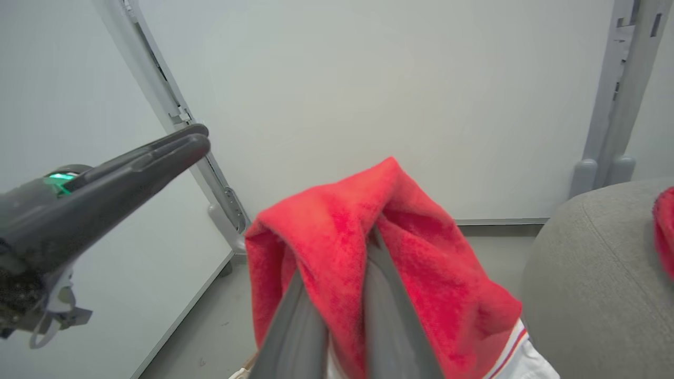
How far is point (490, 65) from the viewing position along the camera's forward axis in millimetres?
486

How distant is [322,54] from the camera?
55.4 cm

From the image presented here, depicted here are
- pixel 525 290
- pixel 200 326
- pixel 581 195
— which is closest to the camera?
pixel 581 195

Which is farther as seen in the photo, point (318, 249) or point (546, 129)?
point (546, 129)

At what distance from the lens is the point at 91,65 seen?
488 millimetres

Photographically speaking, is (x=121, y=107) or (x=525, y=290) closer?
(x=525, y=290)

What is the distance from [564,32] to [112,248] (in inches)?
37.11

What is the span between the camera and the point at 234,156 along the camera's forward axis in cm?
78.0

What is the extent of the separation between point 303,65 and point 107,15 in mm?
424

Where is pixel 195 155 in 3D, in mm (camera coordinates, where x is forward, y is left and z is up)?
(161, 88, 21)

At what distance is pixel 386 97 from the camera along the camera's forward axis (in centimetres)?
56.9

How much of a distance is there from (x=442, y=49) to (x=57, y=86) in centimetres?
71.3

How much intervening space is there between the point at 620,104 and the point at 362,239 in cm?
67.4

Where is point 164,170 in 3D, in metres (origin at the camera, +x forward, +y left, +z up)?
(0.144, 0.097, 0.011)

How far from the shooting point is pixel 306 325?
0.061m

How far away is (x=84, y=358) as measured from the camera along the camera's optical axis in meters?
0.451

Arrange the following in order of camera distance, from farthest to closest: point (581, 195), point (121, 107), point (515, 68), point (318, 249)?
point (121, 107) > point (515, 68) > point (581, 195) > point (318, 249)

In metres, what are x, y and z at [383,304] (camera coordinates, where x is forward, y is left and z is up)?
(0.064, -0.012, -0.029)

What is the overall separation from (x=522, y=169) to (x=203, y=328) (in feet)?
2.947

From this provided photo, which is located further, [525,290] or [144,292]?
[144,292]

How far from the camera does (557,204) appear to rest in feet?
1.947

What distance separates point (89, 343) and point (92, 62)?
0.546m

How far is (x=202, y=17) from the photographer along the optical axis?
1.859 ft
